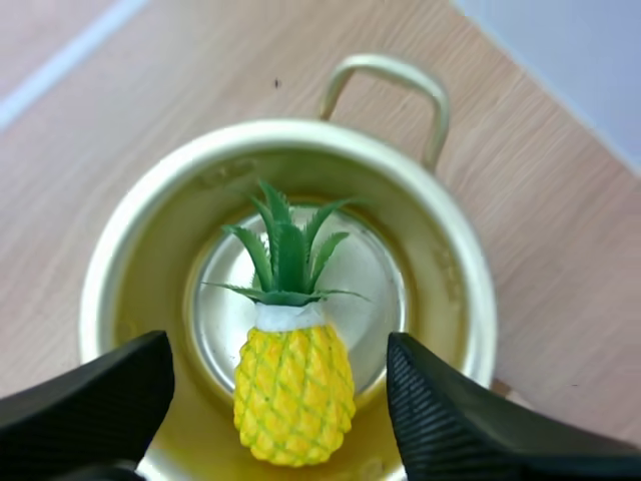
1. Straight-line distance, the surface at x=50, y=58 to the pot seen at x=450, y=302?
The distance from the surface at x=50, y=58 to the pot seen at x=450, y=302 is 0.275 meters.
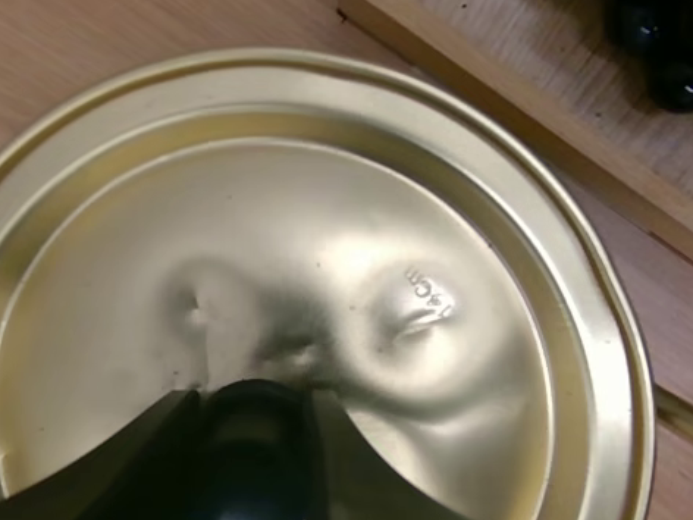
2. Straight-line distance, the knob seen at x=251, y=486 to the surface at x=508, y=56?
The distance from the knob seen at x=251, y=486 to the surface at x=508, y=56 is 0.150 meters.
